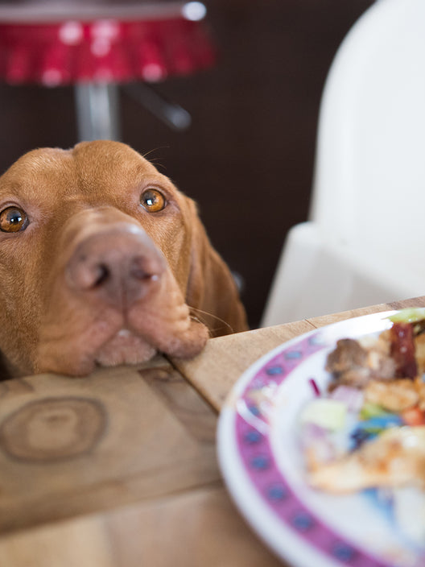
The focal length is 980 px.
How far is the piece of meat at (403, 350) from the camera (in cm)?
45.3
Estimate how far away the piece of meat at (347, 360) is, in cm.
43.3
